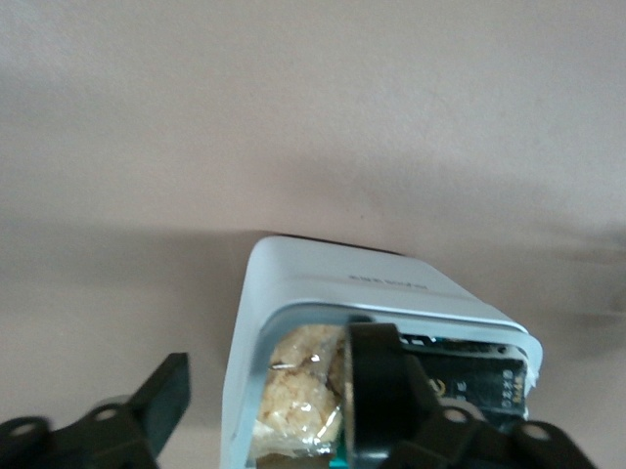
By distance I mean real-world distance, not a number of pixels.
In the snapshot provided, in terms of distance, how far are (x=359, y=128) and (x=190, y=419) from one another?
0.850 ft

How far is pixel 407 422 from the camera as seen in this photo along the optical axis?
129 mm

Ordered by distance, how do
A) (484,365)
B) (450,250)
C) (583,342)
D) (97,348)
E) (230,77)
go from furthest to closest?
(583,342), (450,250), (97,348), (230,77), (484,365)

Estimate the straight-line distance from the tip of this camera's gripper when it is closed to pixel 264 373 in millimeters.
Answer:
13

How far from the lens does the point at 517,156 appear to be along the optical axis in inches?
11.47

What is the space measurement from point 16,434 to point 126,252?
167 mm

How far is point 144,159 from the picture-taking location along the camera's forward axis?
0.236m

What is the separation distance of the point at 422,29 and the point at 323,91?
7.7 cm

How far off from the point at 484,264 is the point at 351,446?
228 millimetres

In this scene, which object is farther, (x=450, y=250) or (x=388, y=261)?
(x=450, y=250)

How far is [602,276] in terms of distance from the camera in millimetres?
348

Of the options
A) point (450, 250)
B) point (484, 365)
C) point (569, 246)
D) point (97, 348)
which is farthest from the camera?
point (569, 246)

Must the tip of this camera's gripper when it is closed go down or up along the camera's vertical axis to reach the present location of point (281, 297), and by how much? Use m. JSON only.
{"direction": "up", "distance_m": 0.036}

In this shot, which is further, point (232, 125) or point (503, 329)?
point (232, 125)

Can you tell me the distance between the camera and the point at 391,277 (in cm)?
22.5

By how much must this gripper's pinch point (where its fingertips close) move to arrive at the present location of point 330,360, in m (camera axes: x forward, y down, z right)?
(0.026, -0.001, 0.017)

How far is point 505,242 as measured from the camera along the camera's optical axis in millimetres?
313

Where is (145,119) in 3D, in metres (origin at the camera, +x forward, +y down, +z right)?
(0.229, -0.072, -0.104)

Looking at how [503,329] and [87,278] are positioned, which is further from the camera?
[87,278]

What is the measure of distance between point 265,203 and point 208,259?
5.6 centimetres

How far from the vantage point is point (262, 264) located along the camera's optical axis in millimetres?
220

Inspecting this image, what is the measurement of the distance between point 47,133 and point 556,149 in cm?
35.5

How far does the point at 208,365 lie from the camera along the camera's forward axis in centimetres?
28.9

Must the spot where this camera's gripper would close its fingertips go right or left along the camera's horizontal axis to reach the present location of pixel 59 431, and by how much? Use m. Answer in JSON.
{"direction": "left", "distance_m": 0.063}

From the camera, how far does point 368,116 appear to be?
0.257m

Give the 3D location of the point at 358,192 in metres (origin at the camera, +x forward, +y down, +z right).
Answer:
(0.272, -0.033, 0.030)

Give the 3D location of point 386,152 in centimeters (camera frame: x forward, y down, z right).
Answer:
(26.8, -6.1, 5.0)
